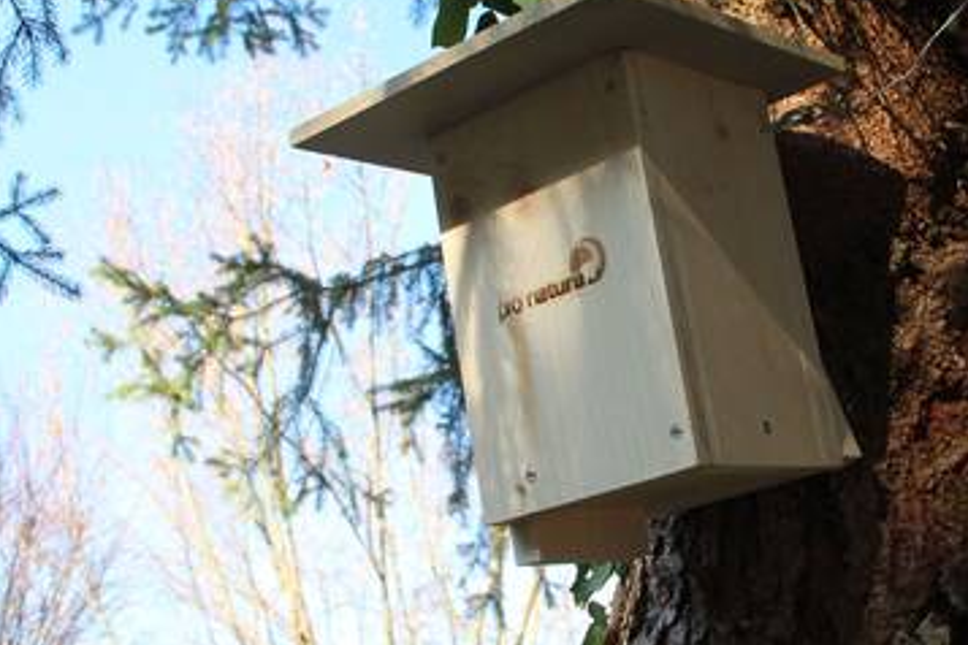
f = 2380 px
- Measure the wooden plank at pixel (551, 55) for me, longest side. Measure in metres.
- About 0.28 meters.
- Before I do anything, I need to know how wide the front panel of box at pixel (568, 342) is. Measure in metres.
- Around 0.11 meters, I'd say.
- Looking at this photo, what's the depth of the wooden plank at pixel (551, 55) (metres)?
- 1.21 meters, roughly.
